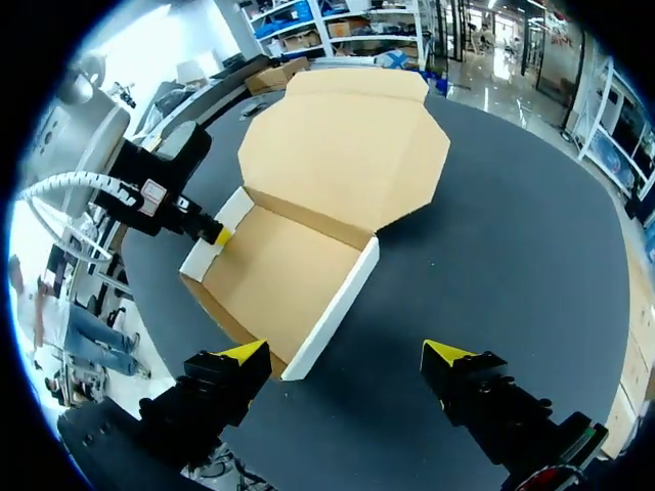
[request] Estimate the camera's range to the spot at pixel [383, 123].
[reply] 16.5 cm from the camera.
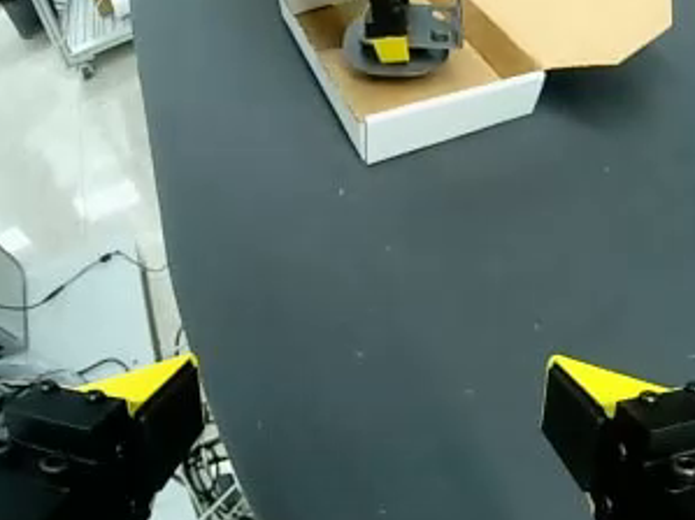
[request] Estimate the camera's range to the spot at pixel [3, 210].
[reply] 125.7 cm from the camera.
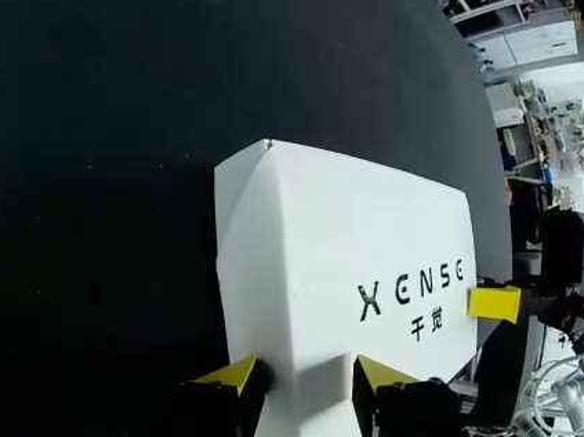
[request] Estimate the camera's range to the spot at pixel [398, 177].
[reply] 14.5 cm from the camera.
